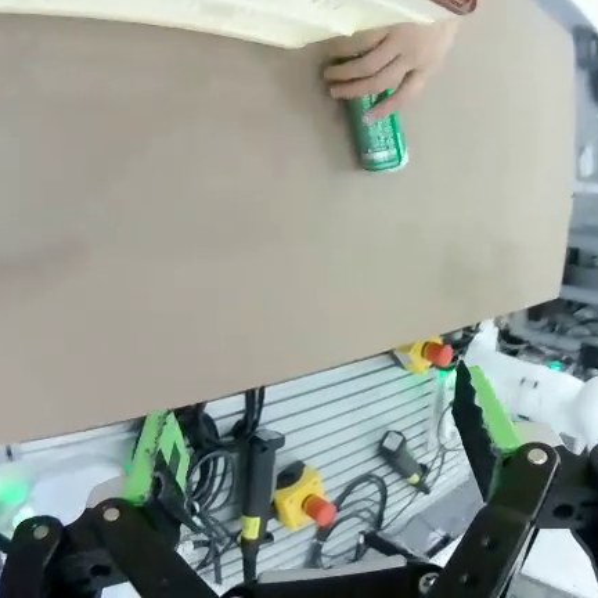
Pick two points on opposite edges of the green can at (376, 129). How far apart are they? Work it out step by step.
True size ≈ 8.3 cm
Edges: (368, 96), (387, 170)
Size in the image = √((387 - 368)² + (170 - 96)²) = 76 px
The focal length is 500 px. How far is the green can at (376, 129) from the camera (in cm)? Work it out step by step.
Depth = focal length × true size / size in the image = 500 × 8.3 / 76 = 54.6 cm
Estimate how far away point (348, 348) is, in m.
0.597
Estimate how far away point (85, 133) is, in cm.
35.4
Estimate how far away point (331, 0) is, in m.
0.316
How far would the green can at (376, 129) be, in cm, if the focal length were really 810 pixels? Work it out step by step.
Depth = focal length × true size / size in the image = 810 × 8.3 / 76 = 88.5 cm
